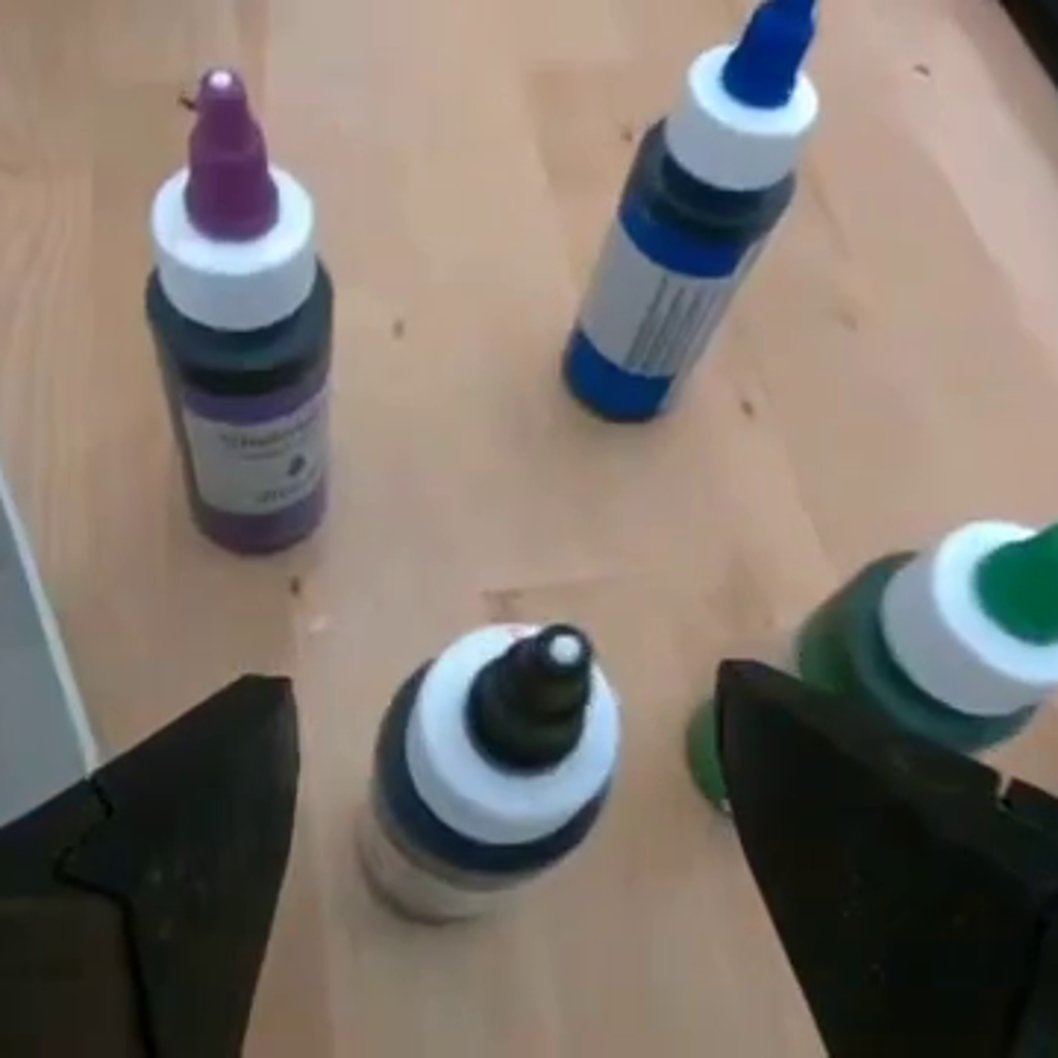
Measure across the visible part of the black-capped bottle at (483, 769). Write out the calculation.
Actual size ≈ 3.3 cm
Endpoints: (378, 751), (606, 792)
Size in pixels = √((606 − 378)² + (792 − 751)²) = 232 px
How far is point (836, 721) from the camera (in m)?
0.086
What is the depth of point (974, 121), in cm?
33.1
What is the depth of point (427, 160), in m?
0.299
